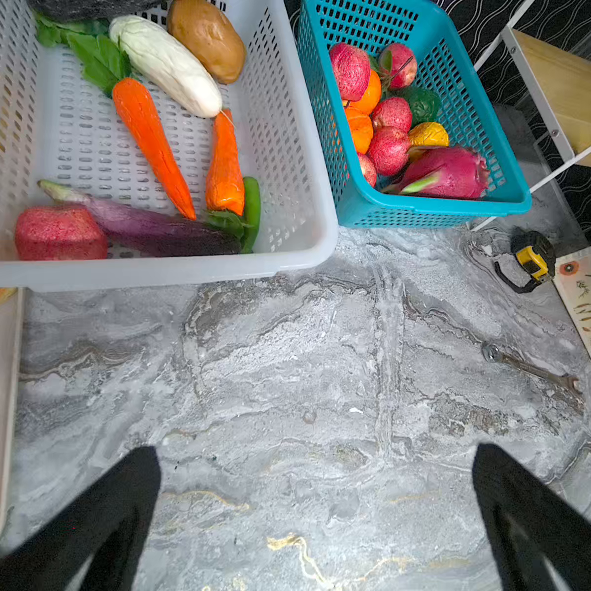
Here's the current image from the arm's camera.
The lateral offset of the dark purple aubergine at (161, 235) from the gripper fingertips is 129 mm to the left.
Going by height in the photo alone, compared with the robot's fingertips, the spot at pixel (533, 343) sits higher.
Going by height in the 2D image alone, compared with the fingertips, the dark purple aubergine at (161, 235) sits higher.
